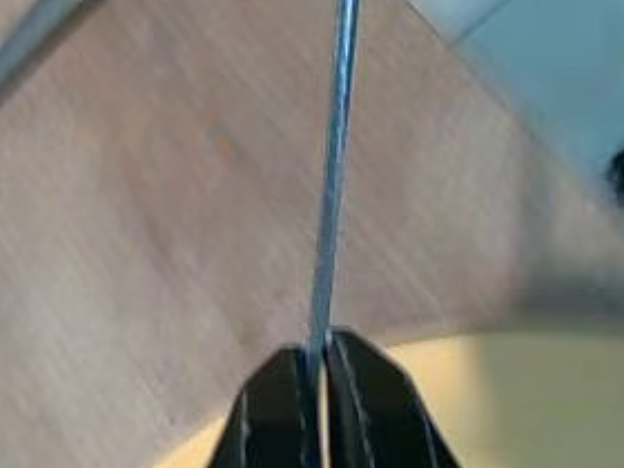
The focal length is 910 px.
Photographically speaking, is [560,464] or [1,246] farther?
[1,246]

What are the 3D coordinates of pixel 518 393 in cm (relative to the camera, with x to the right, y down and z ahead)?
(3.5, 2.7, 15.8)

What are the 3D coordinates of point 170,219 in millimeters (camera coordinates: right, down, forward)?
(-33, -3, 205)

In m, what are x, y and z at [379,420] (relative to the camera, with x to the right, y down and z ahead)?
(0.006, 0.018, 0.087)

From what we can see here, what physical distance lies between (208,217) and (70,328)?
0.04 meters

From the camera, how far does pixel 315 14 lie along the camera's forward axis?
0.21m

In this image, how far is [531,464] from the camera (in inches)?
6.10

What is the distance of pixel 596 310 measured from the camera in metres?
0.18

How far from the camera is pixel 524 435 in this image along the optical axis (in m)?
0.16

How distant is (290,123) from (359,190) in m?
0.02

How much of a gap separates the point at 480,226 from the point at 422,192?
1.4cm

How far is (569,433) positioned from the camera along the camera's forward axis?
0.15 meters

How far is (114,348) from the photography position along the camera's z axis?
20.2 centimetres

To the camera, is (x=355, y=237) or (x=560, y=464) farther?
(x=355, y=237)

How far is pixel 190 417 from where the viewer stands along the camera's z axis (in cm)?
19.3

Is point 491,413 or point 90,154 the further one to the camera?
point 90,154

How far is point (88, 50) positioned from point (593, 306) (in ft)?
0.44

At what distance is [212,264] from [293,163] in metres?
0.03

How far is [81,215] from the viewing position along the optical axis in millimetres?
213

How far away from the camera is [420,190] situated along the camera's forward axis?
191mm

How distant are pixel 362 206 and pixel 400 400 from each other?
0.10 meters
